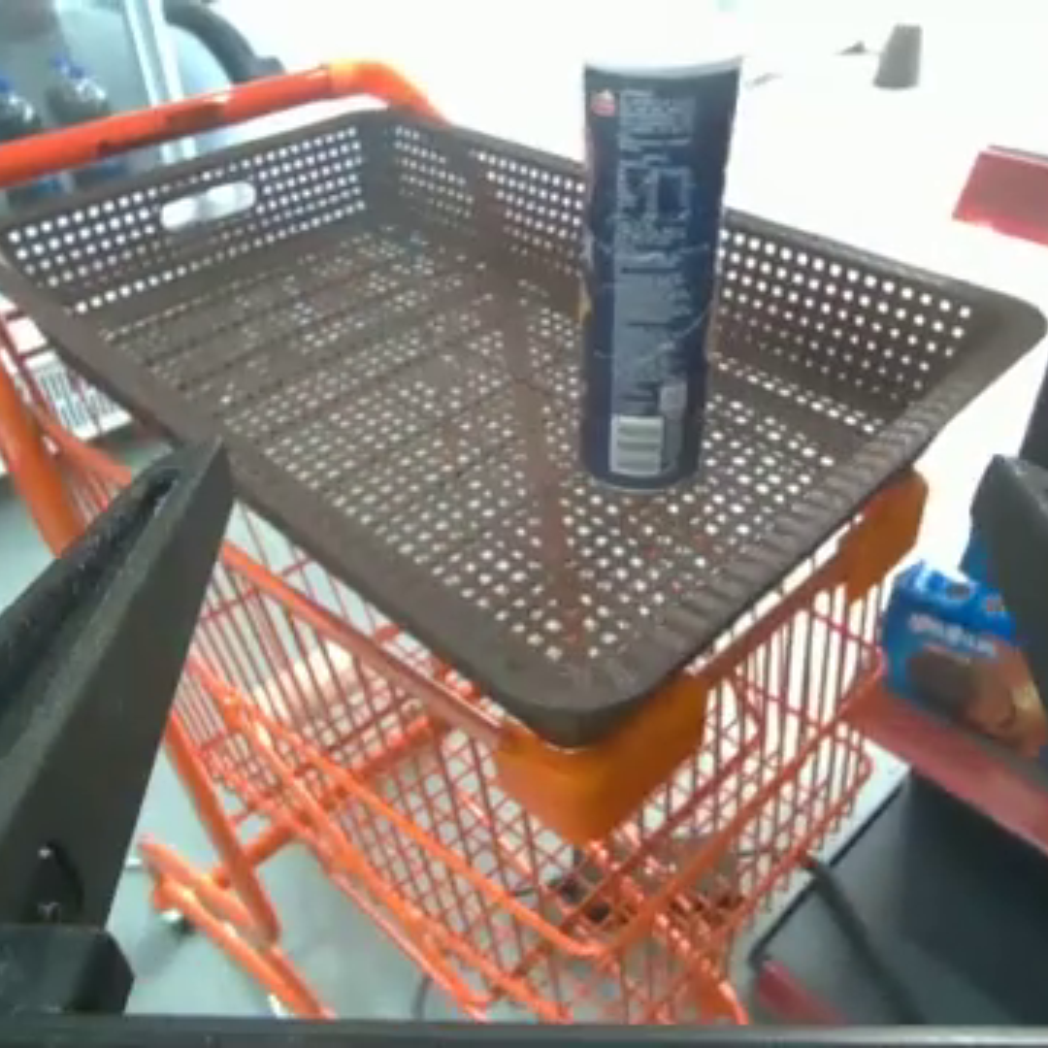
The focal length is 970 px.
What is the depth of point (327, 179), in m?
0.744
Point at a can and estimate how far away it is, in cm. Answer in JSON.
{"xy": [659, 106], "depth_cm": 37.1}
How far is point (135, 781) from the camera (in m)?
0.096
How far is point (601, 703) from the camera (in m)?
0.308
